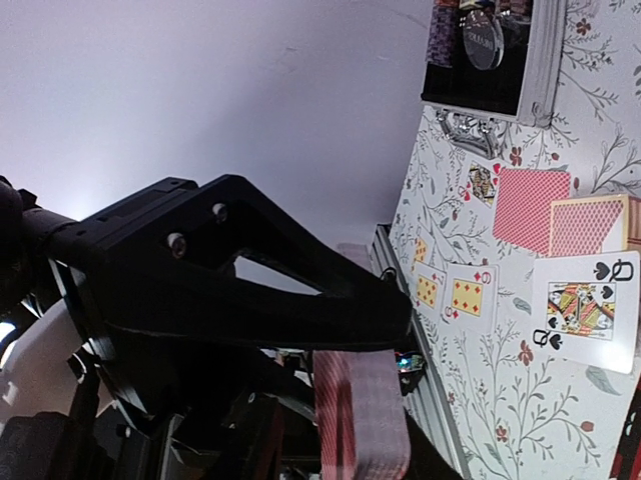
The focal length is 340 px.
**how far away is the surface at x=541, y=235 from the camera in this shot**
Roughly 0.222 meters

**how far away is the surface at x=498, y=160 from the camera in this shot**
Roughly 0.282 meters

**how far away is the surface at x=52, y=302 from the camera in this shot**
Roughly 0.109 meters

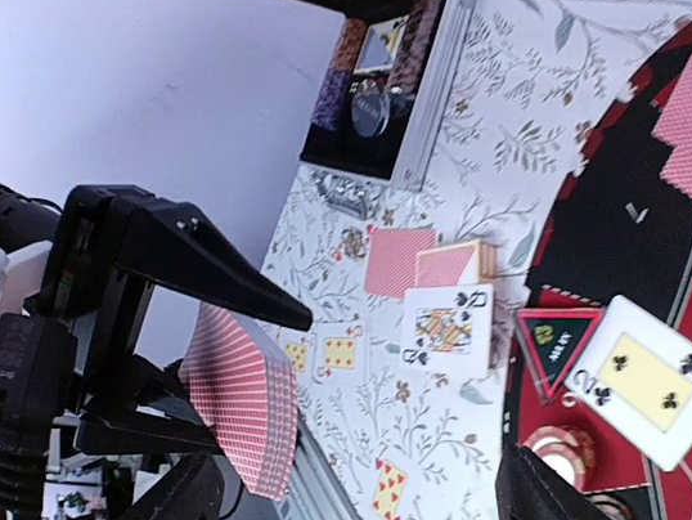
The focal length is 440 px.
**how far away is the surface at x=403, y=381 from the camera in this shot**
Roughly 0.364 meters

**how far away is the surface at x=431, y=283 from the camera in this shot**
Roughly 0.328 meters

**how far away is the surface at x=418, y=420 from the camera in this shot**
Roughly 0.339 meters

